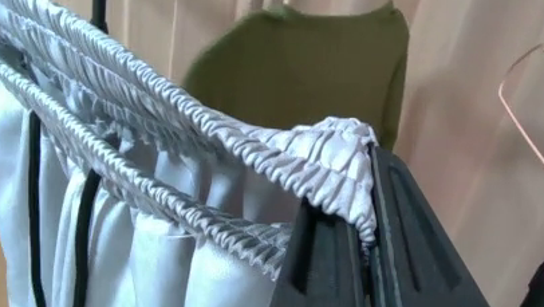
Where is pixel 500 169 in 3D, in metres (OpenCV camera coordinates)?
(0.327, 0.022, 0.590)

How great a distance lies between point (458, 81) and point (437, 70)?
0.107 ft

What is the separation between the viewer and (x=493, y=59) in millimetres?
542

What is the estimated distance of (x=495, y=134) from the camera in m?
0.576

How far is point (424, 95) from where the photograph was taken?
60.8cm

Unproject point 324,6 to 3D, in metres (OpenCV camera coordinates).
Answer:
(0.080, -0.217, 0.653)

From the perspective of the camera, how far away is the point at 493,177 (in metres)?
0.599

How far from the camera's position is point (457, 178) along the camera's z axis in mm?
629

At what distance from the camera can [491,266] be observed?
65.4 cm

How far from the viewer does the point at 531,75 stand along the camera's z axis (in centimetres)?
52.6

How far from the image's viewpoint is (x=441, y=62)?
0.578 m

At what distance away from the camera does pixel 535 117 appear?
54.0cm

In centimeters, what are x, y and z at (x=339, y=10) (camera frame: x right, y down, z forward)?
(10.0, -20.8, 64.0)
